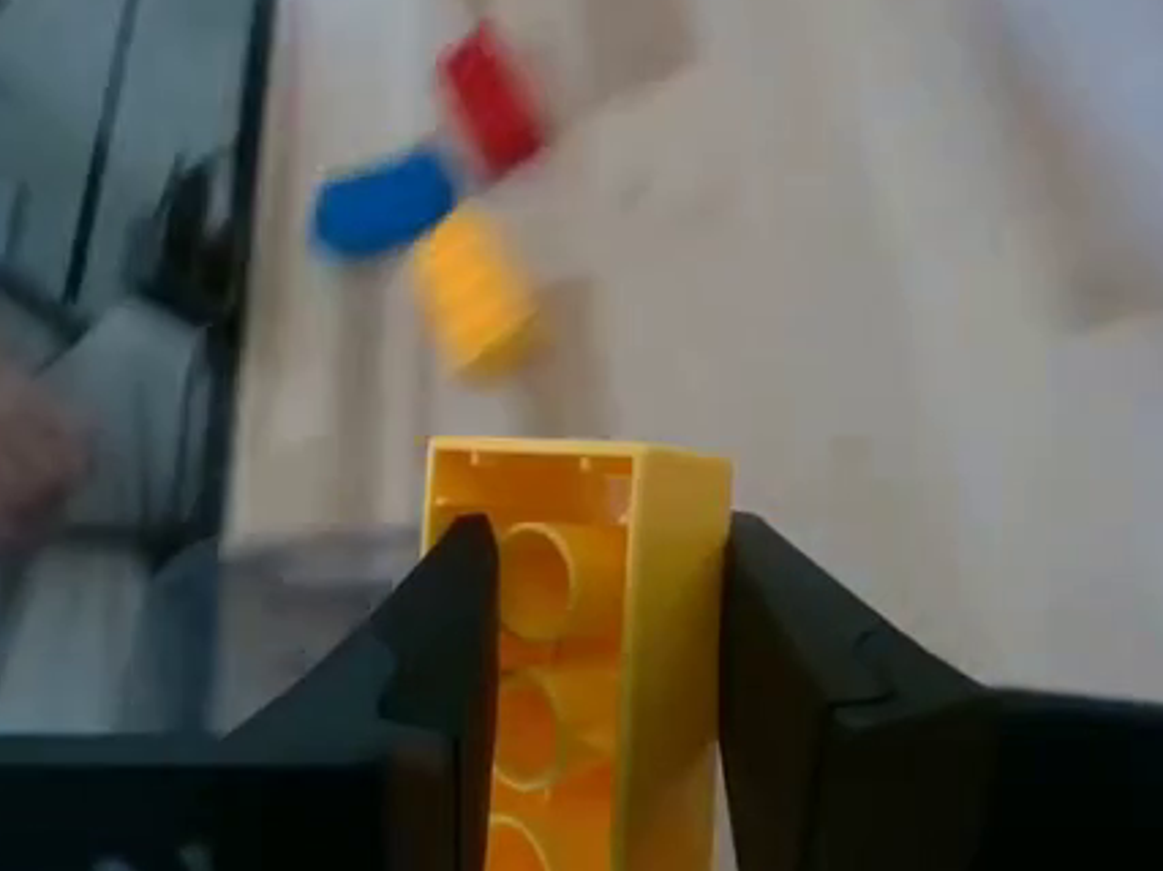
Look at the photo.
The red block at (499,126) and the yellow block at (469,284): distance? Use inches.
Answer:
2.9 inches
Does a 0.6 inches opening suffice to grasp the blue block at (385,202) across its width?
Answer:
no
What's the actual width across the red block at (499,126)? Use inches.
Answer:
1.3 inches
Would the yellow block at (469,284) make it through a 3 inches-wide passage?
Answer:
yes
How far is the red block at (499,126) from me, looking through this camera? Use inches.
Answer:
13.7 inches
